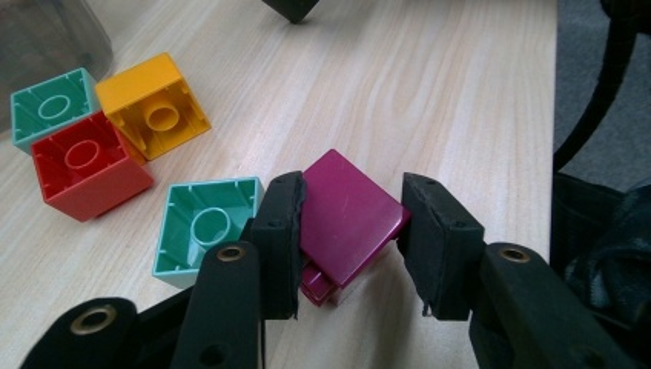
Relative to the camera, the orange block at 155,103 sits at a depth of 13.2 centimetres.
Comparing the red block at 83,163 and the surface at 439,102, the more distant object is the surface at 439,102.
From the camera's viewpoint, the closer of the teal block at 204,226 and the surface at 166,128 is the teal block at 204,226.
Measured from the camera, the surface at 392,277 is 11.7 centimetres away.
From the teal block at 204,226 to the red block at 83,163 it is 5.8 centimetres.
